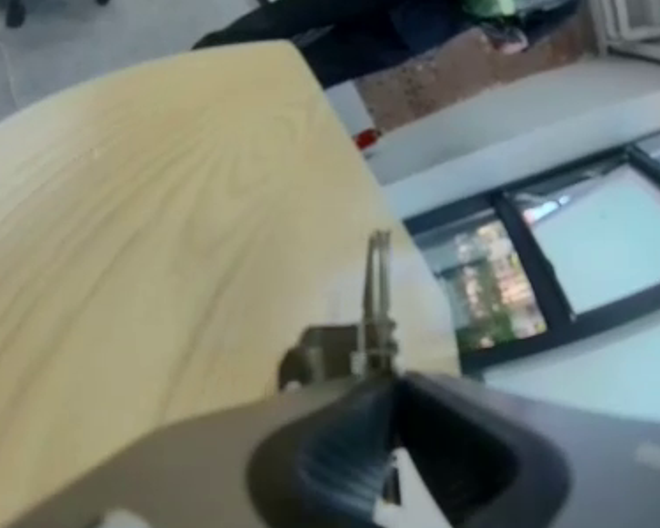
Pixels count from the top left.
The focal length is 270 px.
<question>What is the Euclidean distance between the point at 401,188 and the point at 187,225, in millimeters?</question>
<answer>Approximately 1377 mm.</answer>
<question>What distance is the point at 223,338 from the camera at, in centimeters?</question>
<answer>About 13.3 cm from the camera.</answer>
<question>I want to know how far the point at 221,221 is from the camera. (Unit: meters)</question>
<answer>Around 0.153 m.</answer>
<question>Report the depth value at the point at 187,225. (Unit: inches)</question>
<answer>Close to 5.3 in.</answer>
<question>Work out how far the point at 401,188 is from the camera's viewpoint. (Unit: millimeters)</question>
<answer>Looks like 1372 mm.</answer>
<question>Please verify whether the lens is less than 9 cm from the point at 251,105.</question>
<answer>No.</answer>
